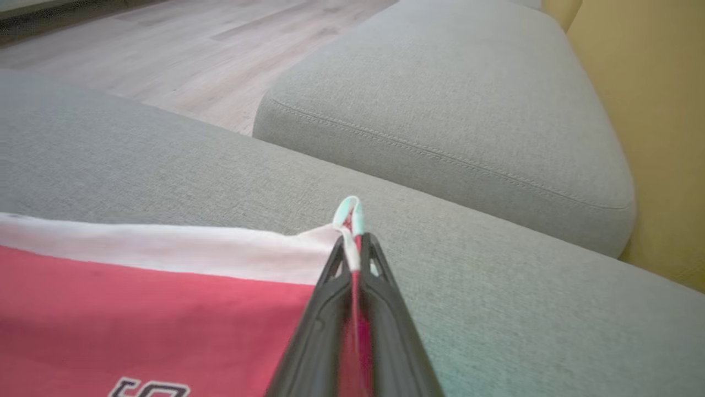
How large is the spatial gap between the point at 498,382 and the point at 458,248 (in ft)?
0.279

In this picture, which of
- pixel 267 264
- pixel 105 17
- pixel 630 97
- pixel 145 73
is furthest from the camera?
pixel 105 17

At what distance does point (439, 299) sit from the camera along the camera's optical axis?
162 mm

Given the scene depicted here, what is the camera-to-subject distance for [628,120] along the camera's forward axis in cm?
44.7

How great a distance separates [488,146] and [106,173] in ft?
1.279

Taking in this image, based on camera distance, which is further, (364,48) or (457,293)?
(364,48)

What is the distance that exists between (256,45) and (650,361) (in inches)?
67.19

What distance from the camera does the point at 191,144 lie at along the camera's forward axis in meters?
0.237

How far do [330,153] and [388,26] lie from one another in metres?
0.387

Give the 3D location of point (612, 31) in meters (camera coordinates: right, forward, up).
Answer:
(0.619, 0.608, 0.452)

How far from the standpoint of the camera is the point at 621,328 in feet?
0.541

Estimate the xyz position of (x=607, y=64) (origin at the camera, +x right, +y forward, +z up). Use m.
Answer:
(0.572, 0.580, 0.352)

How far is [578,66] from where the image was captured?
56.8 cm

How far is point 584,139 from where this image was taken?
370mm

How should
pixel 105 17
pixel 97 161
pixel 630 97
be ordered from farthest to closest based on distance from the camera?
pixel 105 17 → pixel 630 97 → pixel 97 161

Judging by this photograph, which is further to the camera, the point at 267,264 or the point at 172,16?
the point at 172,16

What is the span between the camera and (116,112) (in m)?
0.261

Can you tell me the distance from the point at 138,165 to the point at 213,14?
2.022 meters

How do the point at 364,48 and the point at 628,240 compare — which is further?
the point at 364,48

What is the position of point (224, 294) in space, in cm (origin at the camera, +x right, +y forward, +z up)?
(-6.4, 13.4, -3.6)

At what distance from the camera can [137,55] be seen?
1.212m

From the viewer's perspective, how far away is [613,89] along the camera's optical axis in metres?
0.521

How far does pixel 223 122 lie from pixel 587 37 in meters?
1.155
